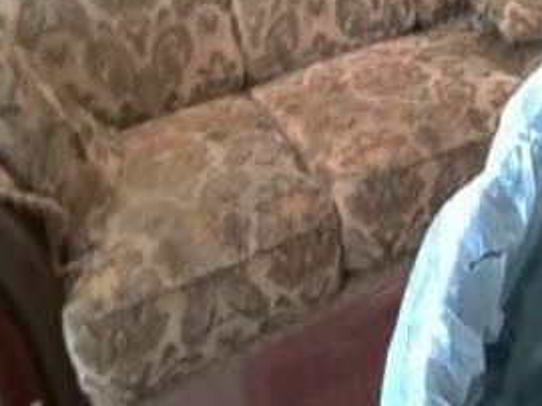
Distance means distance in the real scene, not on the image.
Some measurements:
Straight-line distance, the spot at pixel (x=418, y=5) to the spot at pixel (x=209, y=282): 0.98 m.
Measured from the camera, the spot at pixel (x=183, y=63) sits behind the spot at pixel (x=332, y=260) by 0.39 m.
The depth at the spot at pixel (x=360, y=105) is 1.48 m.
